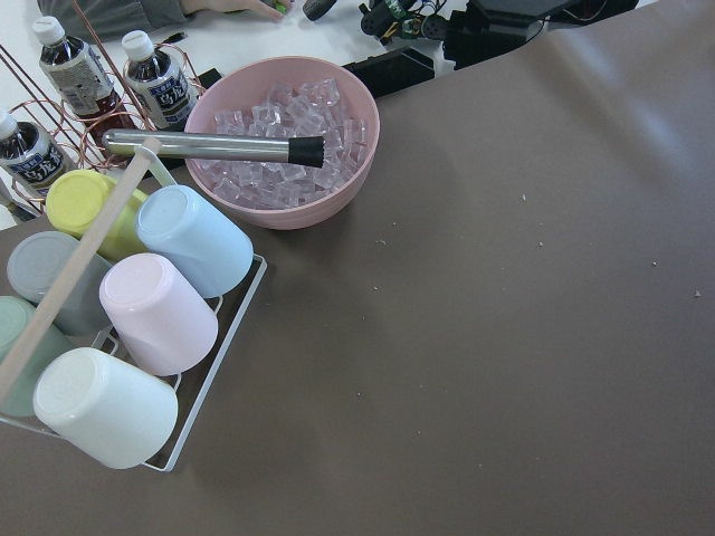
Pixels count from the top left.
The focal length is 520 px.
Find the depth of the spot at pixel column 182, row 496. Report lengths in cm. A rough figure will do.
47 cm, roughly.
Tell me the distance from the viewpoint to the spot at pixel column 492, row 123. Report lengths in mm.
633 mm or so.
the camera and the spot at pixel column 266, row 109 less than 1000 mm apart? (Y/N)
Y
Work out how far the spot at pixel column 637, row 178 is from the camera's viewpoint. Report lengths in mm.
585 mm, roughly.
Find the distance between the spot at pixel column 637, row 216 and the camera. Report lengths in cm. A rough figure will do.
Looks like 56 cm.
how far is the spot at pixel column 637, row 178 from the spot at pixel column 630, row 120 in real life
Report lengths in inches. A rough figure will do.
Approximately 3 in.
